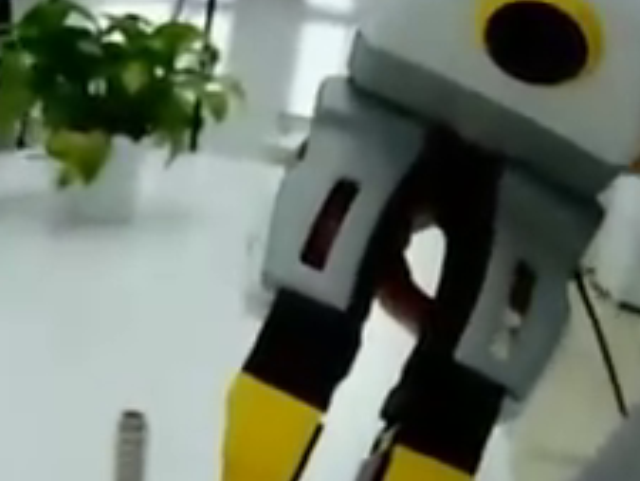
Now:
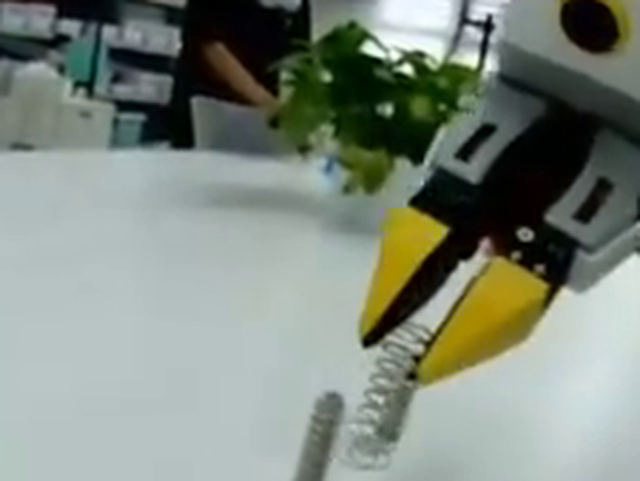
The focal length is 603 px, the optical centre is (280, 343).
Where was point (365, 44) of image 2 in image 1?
[70, 16]
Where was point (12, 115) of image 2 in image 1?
out of view
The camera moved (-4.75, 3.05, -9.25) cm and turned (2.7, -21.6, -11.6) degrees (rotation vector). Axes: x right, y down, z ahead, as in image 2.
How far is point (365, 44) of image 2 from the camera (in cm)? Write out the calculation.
Match in image 1: (70, 16)
Lens distortion: too large to triangulate
Estimated depth: about 88.3 cm
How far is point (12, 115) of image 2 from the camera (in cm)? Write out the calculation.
Match in image 1: out of view, so can't triangulate
Estimated depth: about 248.9 cm
